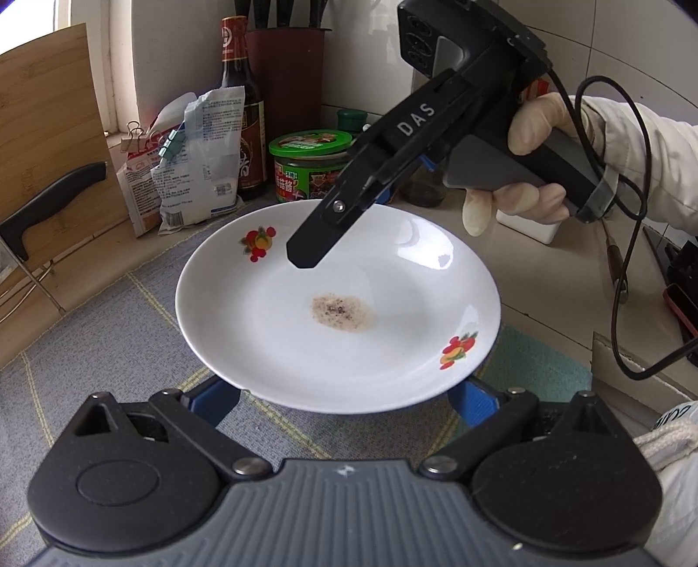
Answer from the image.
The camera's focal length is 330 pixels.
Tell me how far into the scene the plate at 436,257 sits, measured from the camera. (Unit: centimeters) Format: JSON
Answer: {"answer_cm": 19.6}
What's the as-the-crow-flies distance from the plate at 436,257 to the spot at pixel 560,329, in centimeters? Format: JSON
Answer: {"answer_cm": 17.4}
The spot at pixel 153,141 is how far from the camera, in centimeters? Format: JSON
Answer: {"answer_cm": 31.8}
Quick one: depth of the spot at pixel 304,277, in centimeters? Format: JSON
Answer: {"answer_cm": 19.9}
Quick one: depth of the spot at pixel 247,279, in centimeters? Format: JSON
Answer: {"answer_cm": 18.9}
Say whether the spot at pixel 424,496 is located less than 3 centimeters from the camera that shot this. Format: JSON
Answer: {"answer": false}
